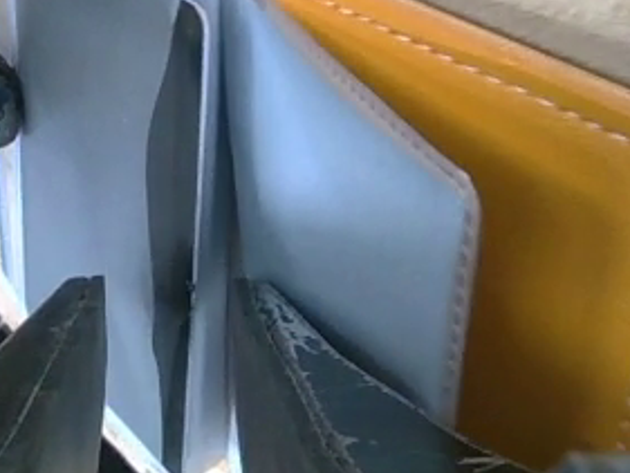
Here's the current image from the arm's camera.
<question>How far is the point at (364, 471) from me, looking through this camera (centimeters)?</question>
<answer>around 7.7cm</answer>
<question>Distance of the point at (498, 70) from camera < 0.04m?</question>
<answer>no</answer>
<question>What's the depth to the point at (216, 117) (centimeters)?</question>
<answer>around 13.5cm</answer>
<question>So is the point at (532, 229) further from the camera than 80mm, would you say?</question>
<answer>yes</answer>
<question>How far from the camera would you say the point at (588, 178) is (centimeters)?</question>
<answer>around 9.9cm</answer>
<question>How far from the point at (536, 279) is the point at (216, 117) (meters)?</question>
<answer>around 0.051m</answer>
